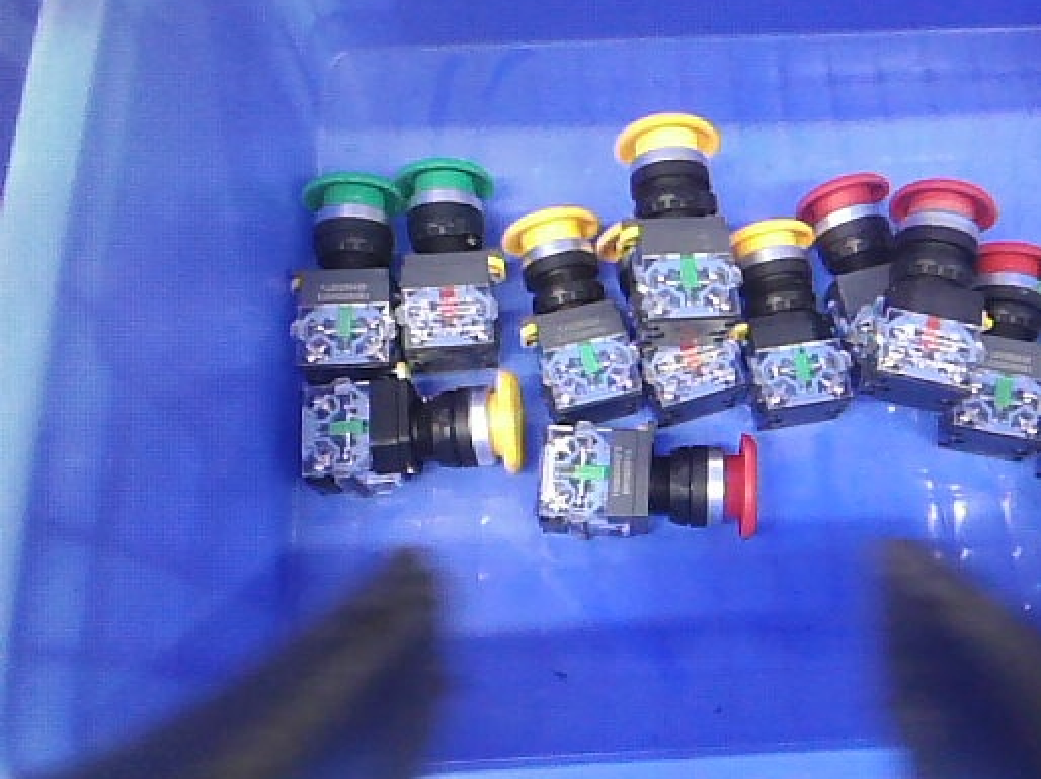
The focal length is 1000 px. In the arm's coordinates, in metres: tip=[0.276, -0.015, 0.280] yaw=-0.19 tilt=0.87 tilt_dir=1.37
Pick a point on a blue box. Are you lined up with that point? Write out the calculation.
Blue box: pixel (669, 705)
Spot straight below the gripper: (626, 777)
Error right in the image ≈ 0.018 m
Error up in the image ≈ 0.045 m
Image right, in the arm's axes = (cos(yaw), sin(yaw)) = (cos(-0.19), sin(-0.19)) = (0.982, -0.189)
Image up, in the arm's axes = (-sin(yaw), cos(yaw)) = (0.189, 0.982)
Move = error right * image right + error up * image up = 0.018 * (0.982, -0.189) + 0.045 * (0.189, 0.982) = (0.026, 0.041) m
Goal = tip + move = (0.276, -0.015) + (0.026, 0.041) = (0.302, 0.026) m
Length of the move = sqrt(0.026^2 + 0.041^2) = 0.049 m
Lined up (within 0.02 m)? 0.049 >= 0.02, so no
